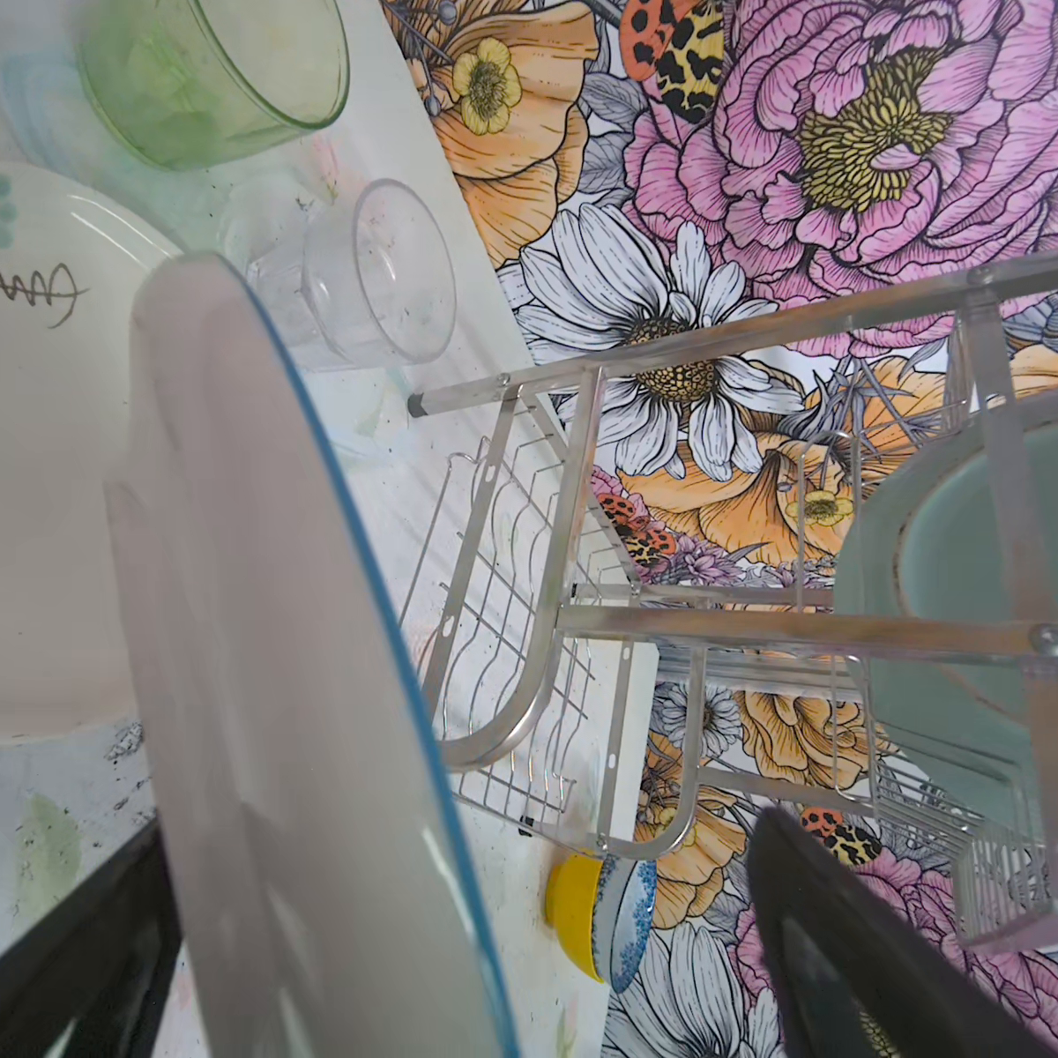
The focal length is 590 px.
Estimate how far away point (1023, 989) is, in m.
0.636
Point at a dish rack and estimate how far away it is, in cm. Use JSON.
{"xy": [544, 611], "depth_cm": 28.7}
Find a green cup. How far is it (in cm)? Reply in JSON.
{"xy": [209, 78], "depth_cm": 22.0}
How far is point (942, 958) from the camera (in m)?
0.065
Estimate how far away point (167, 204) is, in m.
0.287
